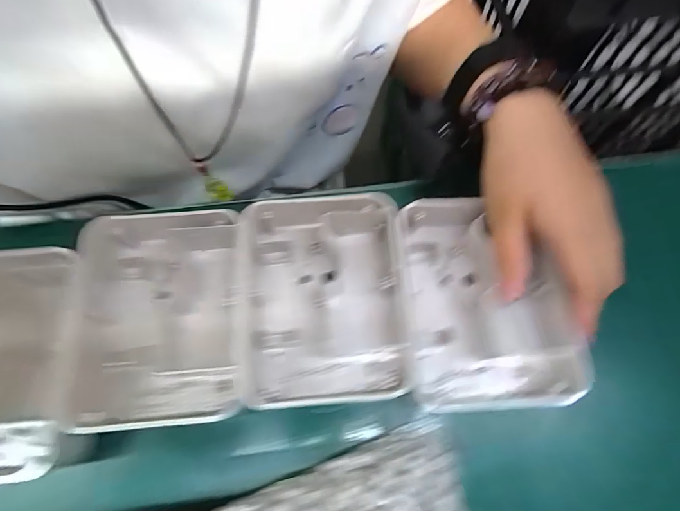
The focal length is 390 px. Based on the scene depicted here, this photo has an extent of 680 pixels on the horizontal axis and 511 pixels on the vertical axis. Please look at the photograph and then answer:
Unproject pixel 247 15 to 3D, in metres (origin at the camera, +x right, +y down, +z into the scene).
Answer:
(-0.043, -0.110, 0.180)

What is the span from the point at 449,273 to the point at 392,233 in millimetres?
58

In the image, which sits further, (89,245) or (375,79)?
(375,79)

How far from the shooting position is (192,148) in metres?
0.234

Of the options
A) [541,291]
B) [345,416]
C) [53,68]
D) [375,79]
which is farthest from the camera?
[375,79]

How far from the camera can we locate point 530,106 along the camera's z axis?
0.223m

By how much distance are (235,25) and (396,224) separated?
5.45 inches

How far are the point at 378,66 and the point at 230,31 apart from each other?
5.38 inches

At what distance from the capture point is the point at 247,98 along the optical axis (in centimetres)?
21.3

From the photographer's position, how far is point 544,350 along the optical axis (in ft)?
0.785

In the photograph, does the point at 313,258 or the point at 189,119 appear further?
the point at 313,258

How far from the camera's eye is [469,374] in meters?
0.250

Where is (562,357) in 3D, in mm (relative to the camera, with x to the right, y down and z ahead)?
(131, 60, 227)

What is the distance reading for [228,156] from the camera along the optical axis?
0.250 m

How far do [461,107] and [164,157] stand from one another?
0.192 metres

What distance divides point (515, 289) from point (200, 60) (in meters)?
0.208

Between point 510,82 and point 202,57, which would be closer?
point 202,57

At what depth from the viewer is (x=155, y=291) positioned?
27.0 cm

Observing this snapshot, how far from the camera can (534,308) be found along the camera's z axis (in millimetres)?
246

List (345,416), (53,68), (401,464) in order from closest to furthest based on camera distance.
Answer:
(53,68) → (401,464) → (345,416)

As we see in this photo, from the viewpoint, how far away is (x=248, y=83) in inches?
8.14

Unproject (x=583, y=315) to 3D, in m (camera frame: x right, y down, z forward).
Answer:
(0.137, 0.034, 0.218)

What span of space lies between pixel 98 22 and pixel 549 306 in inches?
10.58
